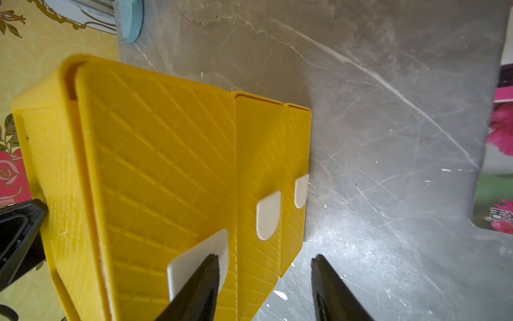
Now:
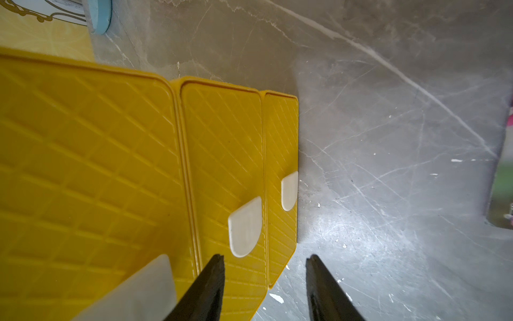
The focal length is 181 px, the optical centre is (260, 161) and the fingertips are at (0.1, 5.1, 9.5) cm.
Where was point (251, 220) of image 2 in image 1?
[272, 209]
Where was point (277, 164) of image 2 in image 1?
[292, 166]
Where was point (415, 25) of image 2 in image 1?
[412, 57]
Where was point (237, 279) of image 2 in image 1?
[256, 261]
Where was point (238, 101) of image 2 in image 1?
[269, 111]
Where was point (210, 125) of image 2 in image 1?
[248, 128]
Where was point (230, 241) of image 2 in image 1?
[257, 224]
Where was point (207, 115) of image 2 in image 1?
[247, 120]
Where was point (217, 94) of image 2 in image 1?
[256, 105]
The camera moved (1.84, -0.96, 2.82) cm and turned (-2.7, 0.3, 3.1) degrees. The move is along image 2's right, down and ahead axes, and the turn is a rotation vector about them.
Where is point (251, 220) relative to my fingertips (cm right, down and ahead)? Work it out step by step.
In image 1: (272, 209)
Lens distortion: small
Corrected for the turn = (272, 209) rotated by (2.7, -0.3, -3.1) degrees = (273, 199)
Disparity in x = 273 - 251 = 22 px
Pixels from centre = 273 - 260 = 13 px
Depth = (focal length * move right - pixels from centre * move ahead) / disparity = (181 * 1.84 - 13 * 2.82) / 22 = (333.04 - 36.66) / 22 = 296.38 / 22 = 13.5 cm
Right of the camera ~ -0.7 cm
Down from the camera ~ 4.1 cm
From the fingertips = (right, down, depth) - fingertips = (-0.7, 4.1, 13.5) - (0.1, 5.1, 9.5) = (-0.8, -1.0, 4.0) cm
Between the fingers? no
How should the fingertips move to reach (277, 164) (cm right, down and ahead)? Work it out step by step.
In image 1: (292, 166)
Lens distortion: small
Corrected for the turn = (292, 166) rotated by (2.7, -0.3, -3.1) degrees = (291, 156)
Disparity in x = 291 - 277 = 14 px
Pixels from centre = 291 - 260 = 31 px
Depth = (focal length * move right - pixels from centre * move ahead) / disparity = (181 * 1.84 - 31 * 2.82) / 14 = (333.04 - 87.42) / 14 = 245.62 / 14 = 17.5 cm
Right of the camera = (x - centre x) * depth / focal length = (277 - 260) * 17.5 / 181 = 1.6 cm
Down from the camera = (y - centre y) * depth / focal length = (164 - 161) * 17.5 / 181 = 0.3 cm
From the fingertips = (right, down, depth) - fingertips = (1.6, 0.3, 17.5) - (0.1, 5.1, 9.5) = (1.5, -4.8, 8.0) cm
Between the fingers? no
